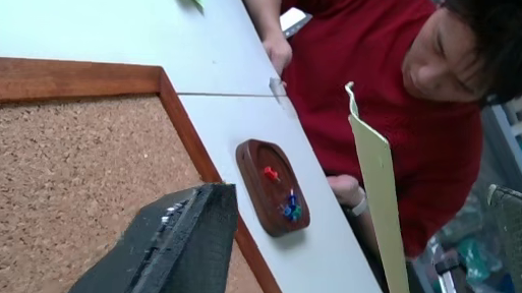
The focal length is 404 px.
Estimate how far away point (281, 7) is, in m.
0.775
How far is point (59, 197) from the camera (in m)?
0.157
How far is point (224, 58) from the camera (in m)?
0.461
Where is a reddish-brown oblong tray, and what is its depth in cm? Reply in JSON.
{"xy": [271, 185], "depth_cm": 37.7}
